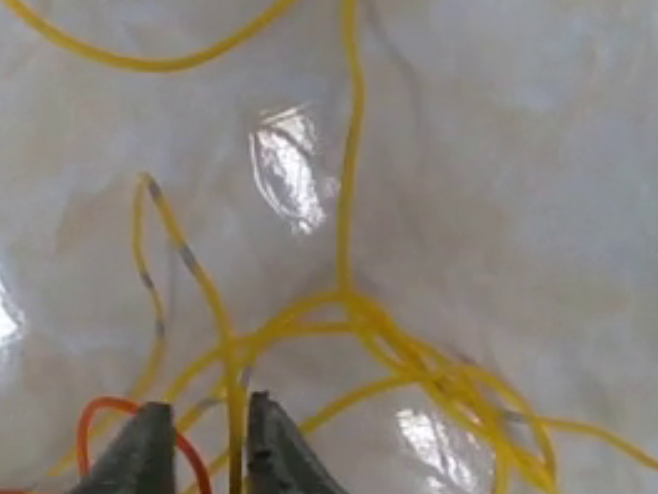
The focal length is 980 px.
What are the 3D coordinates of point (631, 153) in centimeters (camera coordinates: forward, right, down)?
(17.5, 5.2, -1.6)

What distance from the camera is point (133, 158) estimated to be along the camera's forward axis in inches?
7.41

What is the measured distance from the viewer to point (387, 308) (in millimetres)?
186

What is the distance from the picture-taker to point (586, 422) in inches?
7.28

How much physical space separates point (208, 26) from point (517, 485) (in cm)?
10.5

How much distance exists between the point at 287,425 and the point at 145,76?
8.4 cm

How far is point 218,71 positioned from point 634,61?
73mm

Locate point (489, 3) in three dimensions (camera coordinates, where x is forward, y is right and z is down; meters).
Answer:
(0.173, 0.027, -0.042)

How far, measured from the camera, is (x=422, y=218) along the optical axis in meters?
0.182

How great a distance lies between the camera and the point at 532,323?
0.600ft

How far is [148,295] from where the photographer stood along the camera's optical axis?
0.194 meters

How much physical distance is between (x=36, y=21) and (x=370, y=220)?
2.95 inches

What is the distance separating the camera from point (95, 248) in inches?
7.61

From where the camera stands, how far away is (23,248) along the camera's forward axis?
0.196 meters

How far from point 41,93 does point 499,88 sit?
0.285 ft

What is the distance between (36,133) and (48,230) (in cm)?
2.0

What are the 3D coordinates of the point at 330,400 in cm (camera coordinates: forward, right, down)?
(19.2, 0.0, 3.0)

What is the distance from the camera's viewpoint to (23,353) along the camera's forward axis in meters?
0.200
